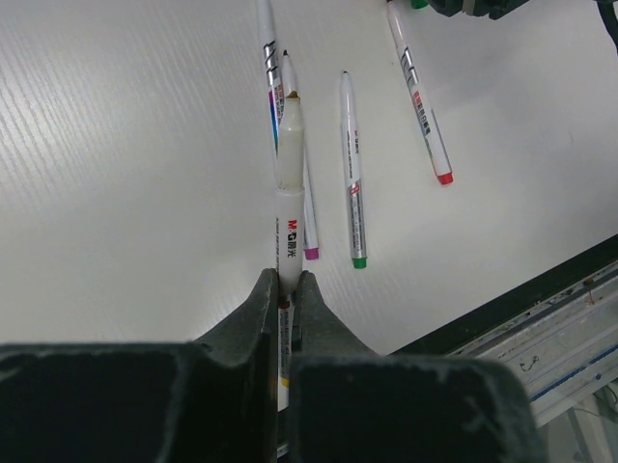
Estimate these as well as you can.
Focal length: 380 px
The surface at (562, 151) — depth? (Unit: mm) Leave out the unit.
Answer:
304
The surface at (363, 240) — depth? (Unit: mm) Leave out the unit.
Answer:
255
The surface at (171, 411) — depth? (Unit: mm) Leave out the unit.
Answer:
31
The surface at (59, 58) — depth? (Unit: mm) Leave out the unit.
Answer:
203
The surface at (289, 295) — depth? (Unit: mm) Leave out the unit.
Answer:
113
